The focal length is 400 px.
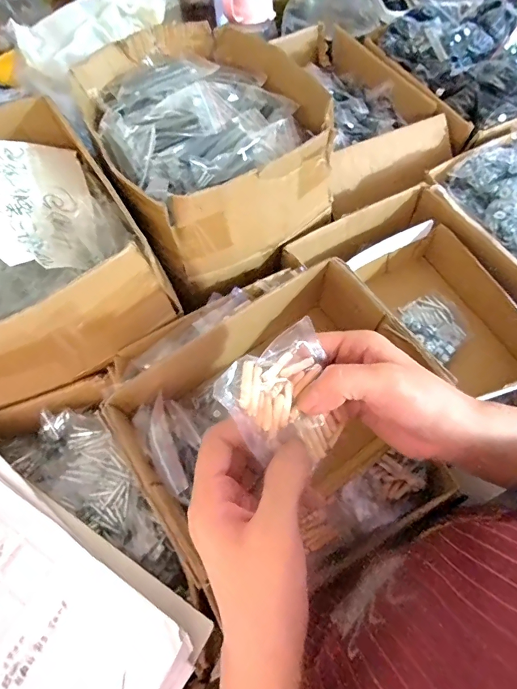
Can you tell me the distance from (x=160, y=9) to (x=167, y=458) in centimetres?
81.7

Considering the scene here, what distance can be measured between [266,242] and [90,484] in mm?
349

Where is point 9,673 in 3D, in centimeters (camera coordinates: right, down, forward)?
(-19.7, 26.2, 31.7)

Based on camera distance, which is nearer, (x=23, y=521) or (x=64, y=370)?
(x=23, y=521)

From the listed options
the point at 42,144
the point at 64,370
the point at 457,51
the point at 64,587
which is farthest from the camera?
the point at 457,51

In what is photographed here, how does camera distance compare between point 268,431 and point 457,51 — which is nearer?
point 268,431

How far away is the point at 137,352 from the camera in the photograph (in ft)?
1.532

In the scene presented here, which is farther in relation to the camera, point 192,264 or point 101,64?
point 101,64

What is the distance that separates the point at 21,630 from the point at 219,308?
1.135 feet

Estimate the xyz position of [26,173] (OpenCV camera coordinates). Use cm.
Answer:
(-28.2, -20.8, 48.6)

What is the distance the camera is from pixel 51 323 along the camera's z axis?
1.225 feet

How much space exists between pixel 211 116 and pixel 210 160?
86mm

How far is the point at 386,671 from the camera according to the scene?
212 millimetres

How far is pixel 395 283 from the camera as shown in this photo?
57.5cm

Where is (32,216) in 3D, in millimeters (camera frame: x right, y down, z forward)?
(-260, -148, 460)

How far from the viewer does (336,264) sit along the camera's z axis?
1.246ft

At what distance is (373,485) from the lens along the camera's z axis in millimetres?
396

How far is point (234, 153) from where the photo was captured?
491 millimetres

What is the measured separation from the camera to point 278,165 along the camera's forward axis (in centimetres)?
44.4

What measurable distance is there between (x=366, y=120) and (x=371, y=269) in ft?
1.057

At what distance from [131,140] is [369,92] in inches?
19.99

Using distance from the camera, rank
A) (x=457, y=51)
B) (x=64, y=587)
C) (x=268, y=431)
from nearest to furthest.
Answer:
1. (x=268, y=431)
2. (x=64, y=587)
3. (x=457, y=51)

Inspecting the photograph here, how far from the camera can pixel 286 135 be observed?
1.647 feet
